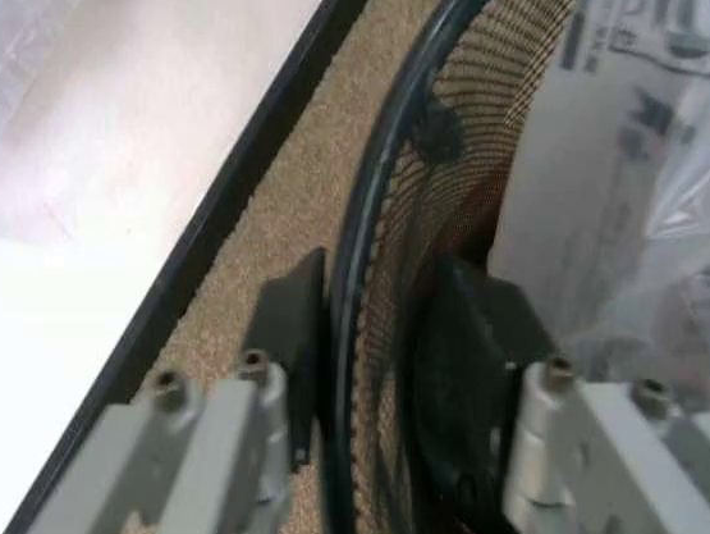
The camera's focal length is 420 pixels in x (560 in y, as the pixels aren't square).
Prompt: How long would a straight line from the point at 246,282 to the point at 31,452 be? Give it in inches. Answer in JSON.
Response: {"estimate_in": 7.3}

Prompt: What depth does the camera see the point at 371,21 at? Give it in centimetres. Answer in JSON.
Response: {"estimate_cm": 39.6}

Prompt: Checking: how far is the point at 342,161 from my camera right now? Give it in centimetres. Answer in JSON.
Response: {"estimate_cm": 38.5}

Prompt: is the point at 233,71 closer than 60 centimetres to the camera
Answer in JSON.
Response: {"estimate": true}

